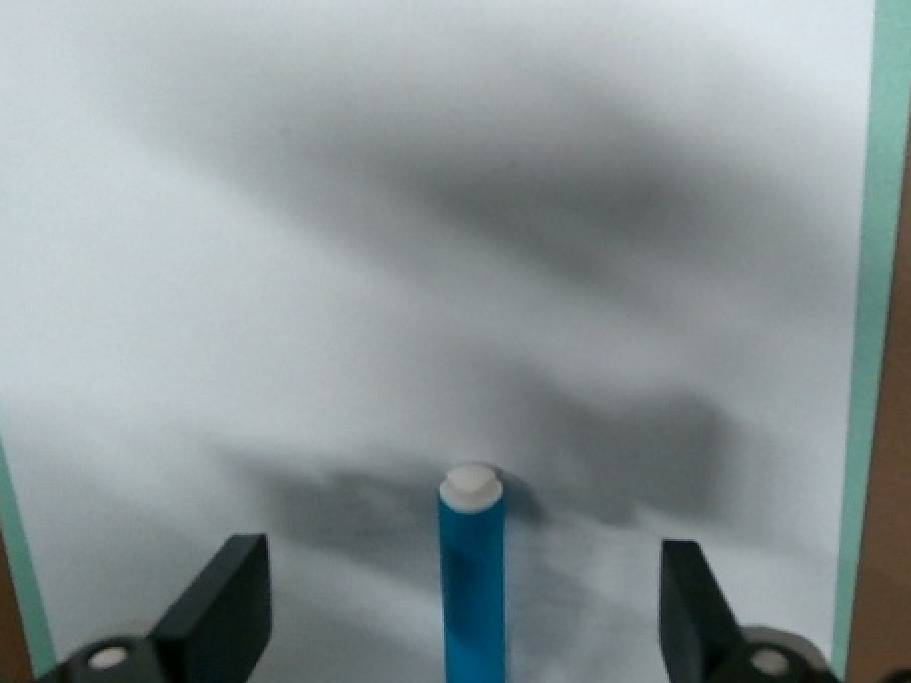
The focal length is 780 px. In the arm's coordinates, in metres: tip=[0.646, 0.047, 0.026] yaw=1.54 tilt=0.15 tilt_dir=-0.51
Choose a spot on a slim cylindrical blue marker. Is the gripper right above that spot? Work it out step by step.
Slim cylindrical blue marker: pixel (470, 604)
Where the gripper would land: (479, 528)
Offset right in the picture ≈ -0.003 m
Offset up in the picture ≈ -0.020 m
Picture right, in the arm's axes = (cos(yaw), sin(yaw)) = (cos(1.54), sin(1.54)) = (0.031, 1.000)
Picture up, in the arm's axes = (-sin(yaw), cos(yaw)) = (-1.000, 0.031)
Move = offset right × picture right + offset up × picture up = -0.003 × (0.031, 1.000) + (-0.020) × (-1.000, 0.031) = (0.020, -0.004) m
Goal = tip + move = (0.646, 0.047) + (0.020, -0.004) = (0.666, 0.043) m
Distance to move = √(0.020² + (-0.004)²) = 0.02040 m
Lined up (within 0.02 m)? 0.02040 ≥ 0.02, so no
